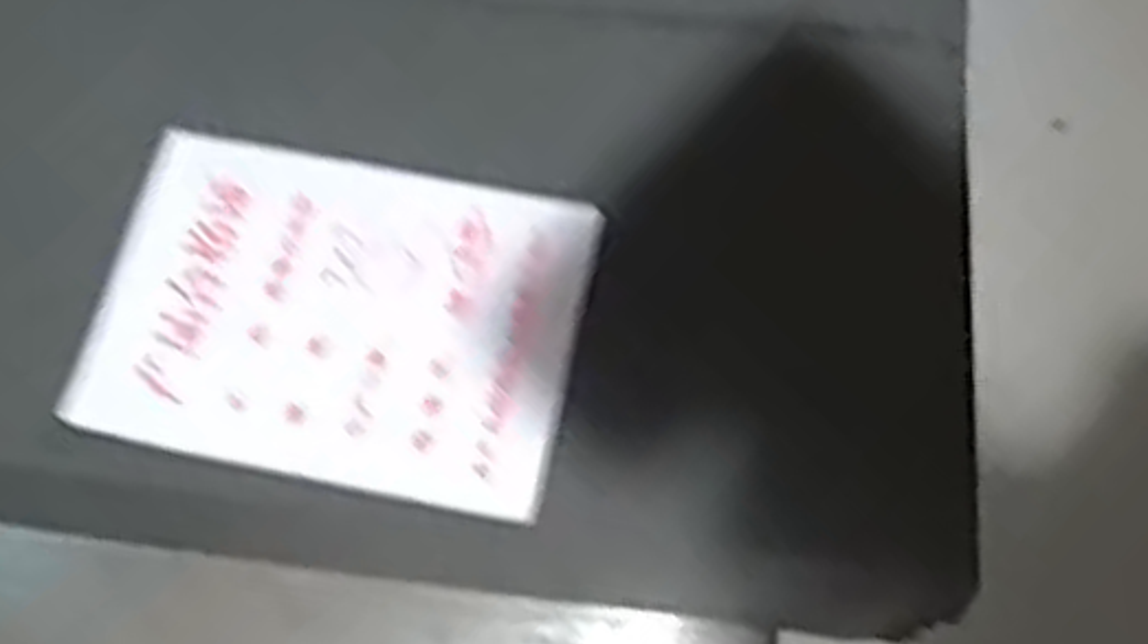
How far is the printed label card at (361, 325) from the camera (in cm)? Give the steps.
Edge pixels: (111, 272), (568, 369)
Real span ≈ 10.6 cm
Span in the image = √((568 − 111)² + (369 − 272)²) = 467 px
Focal length ≈ 1510 px
Depth = focal length × real span / span in the image = 1510 × 10.6 / 467 = 34.3 cm
